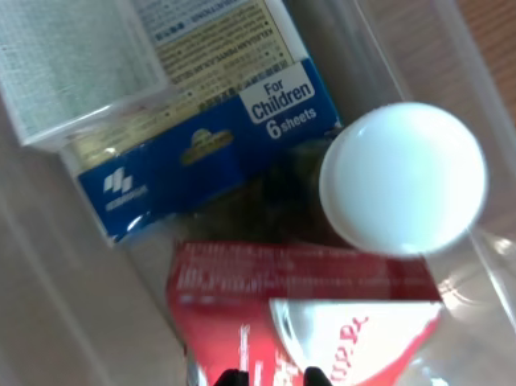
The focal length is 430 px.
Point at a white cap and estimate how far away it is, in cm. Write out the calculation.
Location: (402, 173)
Opposite edges: (320, 179), (486, 179)
Span in pixels = 486 − 320 = 166 px
Real span ≈ 3.2 cm
Distance from the camera = focal length × real span / span in pixels = 430 × 3.2 / 166 = 8.3 cm
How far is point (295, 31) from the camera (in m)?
0.156
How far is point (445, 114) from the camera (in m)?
0.082
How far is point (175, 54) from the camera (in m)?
0.153
